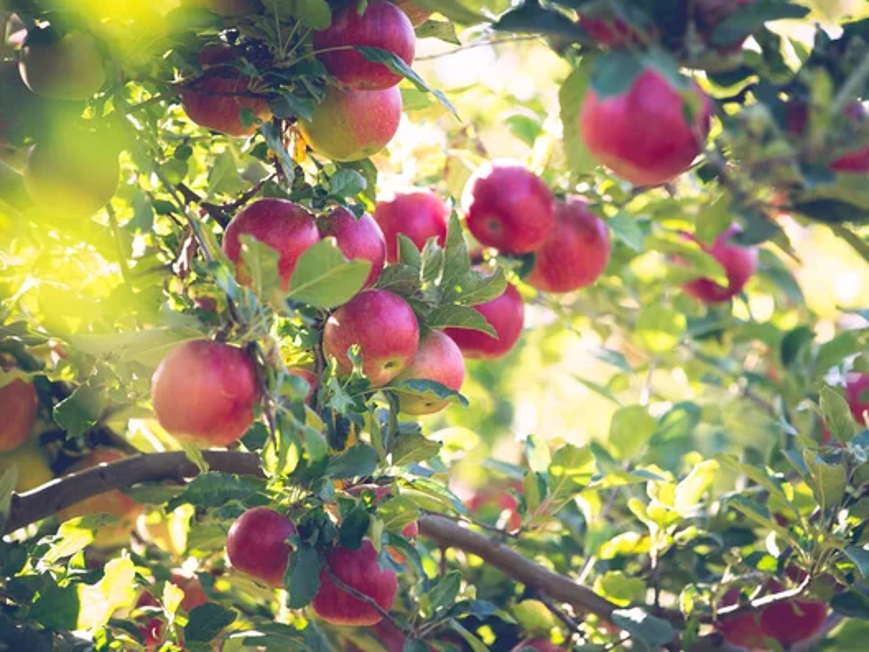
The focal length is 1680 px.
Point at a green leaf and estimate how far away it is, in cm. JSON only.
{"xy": [326, 277], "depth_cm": 109.0}
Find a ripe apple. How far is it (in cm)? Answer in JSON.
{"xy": [647, 129], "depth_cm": 106.0}
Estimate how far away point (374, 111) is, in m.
1.296
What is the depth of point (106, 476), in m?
1.415
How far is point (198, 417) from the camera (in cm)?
108.6
